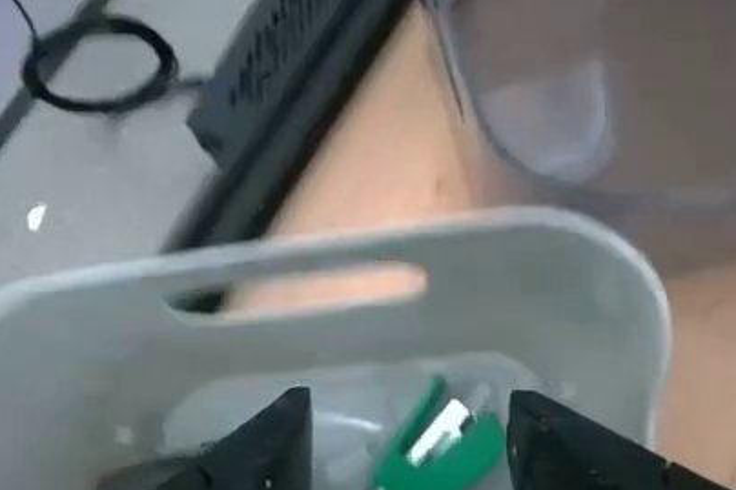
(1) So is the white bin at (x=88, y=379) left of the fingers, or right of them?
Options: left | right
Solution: left
